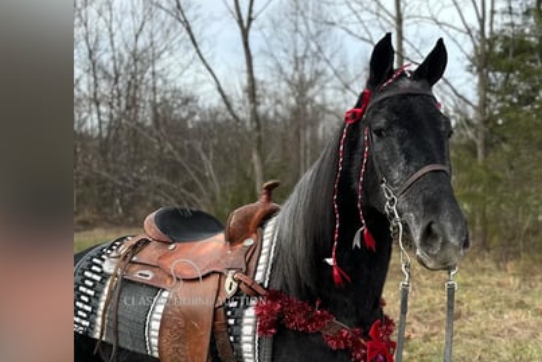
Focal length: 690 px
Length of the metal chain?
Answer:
roughly 0.30 m
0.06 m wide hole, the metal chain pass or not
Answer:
yep
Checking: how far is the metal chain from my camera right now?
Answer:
roughly 1.86 m
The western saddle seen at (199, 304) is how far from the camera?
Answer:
roughly 2.18 m
